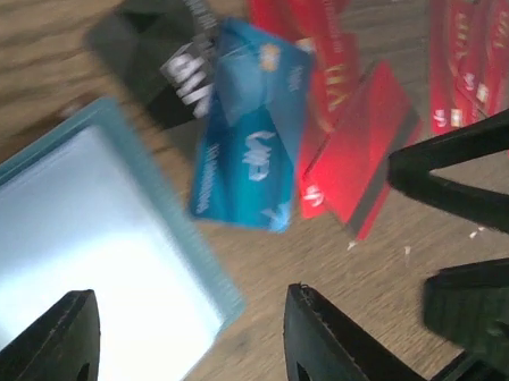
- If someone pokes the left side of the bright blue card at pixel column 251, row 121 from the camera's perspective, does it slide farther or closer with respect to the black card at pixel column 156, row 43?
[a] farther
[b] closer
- a
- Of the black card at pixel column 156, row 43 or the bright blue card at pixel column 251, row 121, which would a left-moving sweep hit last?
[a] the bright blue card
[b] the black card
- b
